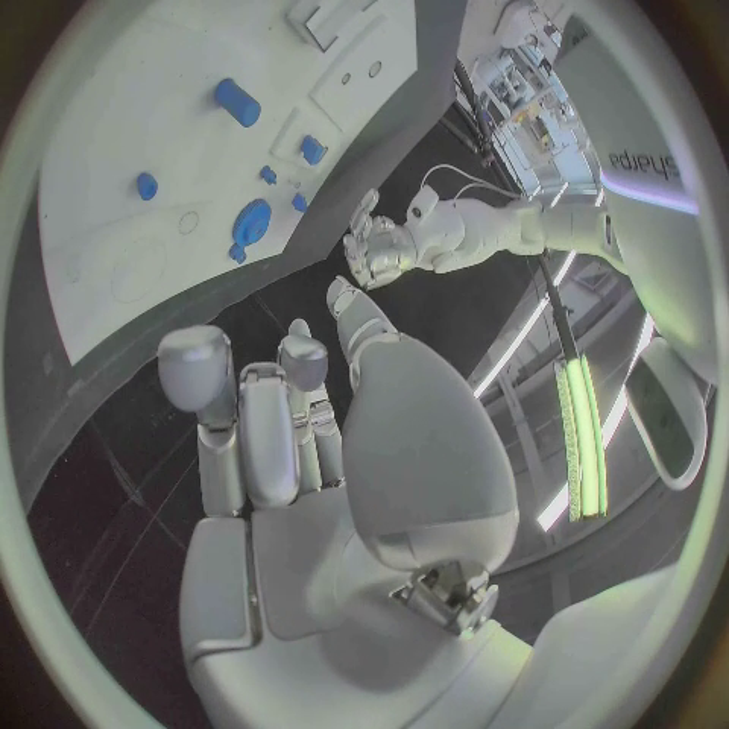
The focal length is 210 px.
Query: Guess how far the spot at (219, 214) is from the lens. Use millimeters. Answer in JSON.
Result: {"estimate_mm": 177}
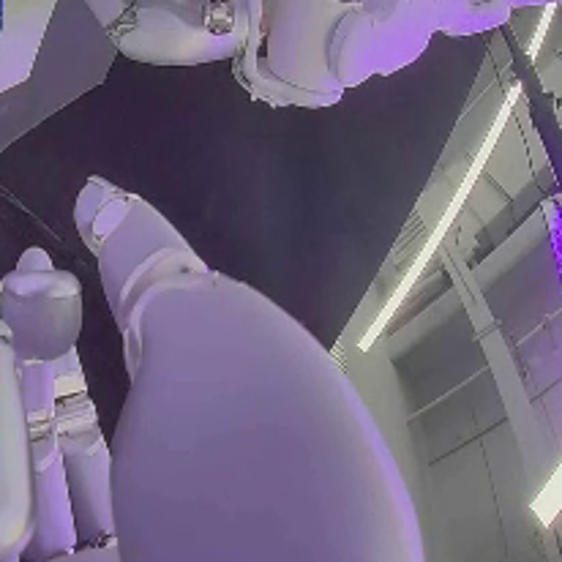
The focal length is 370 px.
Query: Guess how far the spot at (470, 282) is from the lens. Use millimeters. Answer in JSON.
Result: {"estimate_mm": 2491}
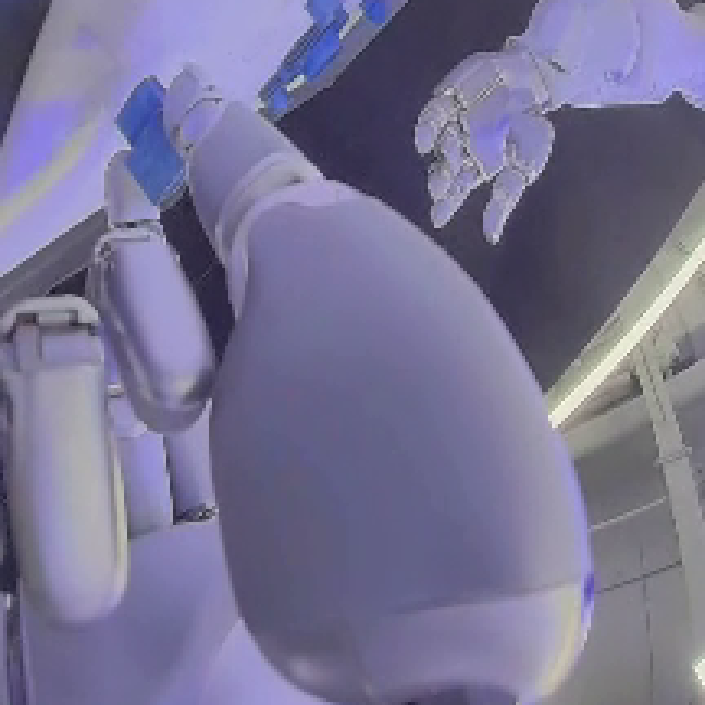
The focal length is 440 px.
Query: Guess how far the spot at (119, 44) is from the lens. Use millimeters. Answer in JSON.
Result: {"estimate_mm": 69}
